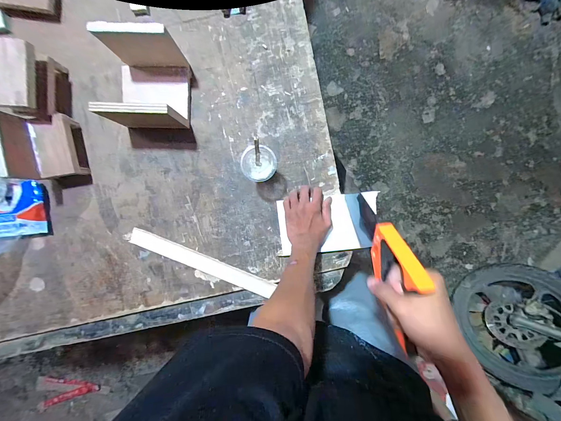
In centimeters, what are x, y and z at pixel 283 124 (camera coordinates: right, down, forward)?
(0.8, -20.2, 57.9)

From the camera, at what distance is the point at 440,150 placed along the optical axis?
1314mm

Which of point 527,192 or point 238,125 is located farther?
point 527,192

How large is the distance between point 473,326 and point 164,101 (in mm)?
1732

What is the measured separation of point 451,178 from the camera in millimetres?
1337

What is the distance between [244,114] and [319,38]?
37.65 inches

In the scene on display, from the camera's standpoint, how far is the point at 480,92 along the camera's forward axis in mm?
1293

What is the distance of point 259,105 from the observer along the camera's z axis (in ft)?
1.88

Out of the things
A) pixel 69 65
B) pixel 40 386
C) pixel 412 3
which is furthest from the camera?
pixel 40 386

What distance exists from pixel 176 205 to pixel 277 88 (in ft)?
1.20

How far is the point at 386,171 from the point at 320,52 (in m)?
0.70

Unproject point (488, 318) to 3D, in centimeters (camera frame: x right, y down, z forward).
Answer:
(104.7, 54.6, 123.9)

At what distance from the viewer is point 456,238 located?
53.91 inches

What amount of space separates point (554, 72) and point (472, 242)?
97.2 cm

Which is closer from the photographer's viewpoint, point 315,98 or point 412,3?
point 315,98

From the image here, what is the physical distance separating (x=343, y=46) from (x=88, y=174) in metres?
1.27

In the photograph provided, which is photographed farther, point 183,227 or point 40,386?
point 40,386

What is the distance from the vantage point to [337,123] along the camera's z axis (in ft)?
4.24

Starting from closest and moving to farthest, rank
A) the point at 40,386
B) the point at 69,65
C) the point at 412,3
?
the point at 69,65
the point at 412,3
the point at 40,386

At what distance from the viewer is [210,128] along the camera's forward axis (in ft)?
1.89

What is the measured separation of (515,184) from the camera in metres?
1.35

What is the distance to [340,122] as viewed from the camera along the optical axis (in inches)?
50.99

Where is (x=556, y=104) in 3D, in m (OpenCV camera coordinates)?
(1.441, -0.555, 1.287)
